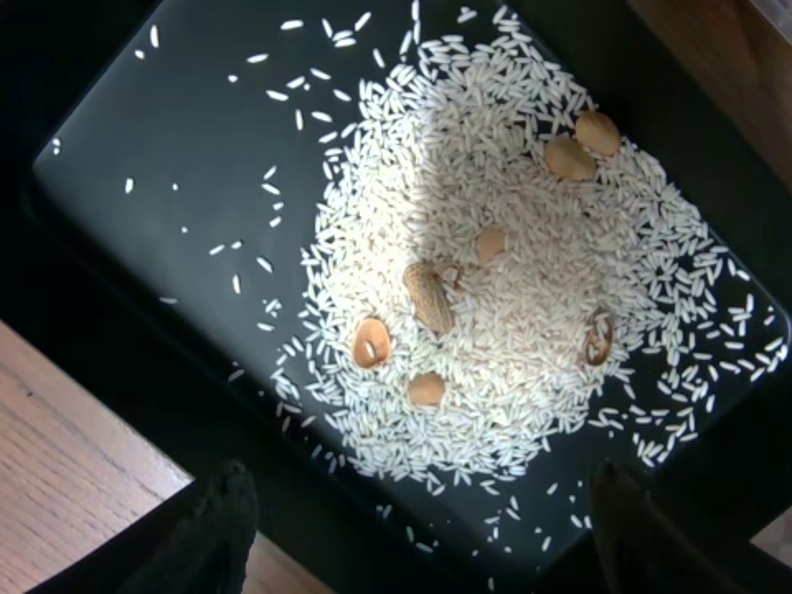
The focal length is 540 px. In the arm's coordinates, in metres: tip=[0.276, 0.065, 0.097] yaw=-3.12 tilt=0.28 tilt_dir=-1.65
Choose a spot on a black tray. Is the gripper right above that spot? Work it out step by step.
Black tray: at (35, 263)
Going straight down, the gripper lands at: (407, 339)
Gap right in the image ≈ -0.125 m
Gap up in the image ≈ 0.028 m
Image right, in the arm's axes = (cos(yaw), sin(yaw)) = (cos(-3.12), sin(-3.12)) = (-1.000, -0.022)
Image up, in the arm's axes = (-sin(yaw), cos(yaw)) = (0.022, -1.000)
Move = gap right · image right + gap up · image up = -0.125 · (-1.000, -0.022) + 0.028 · (0.022, -1.000) = (0.126, -0.025) m
Target = tip + move = (0.276, 0.065) + (0.126, -0.025) = (0.402, 0.040) m
Length of the move = √(0.126² + (-0.025)²) = 0.128 m
Lined up (within 0.02 m)? 0.128 ≥ 0.02, so no
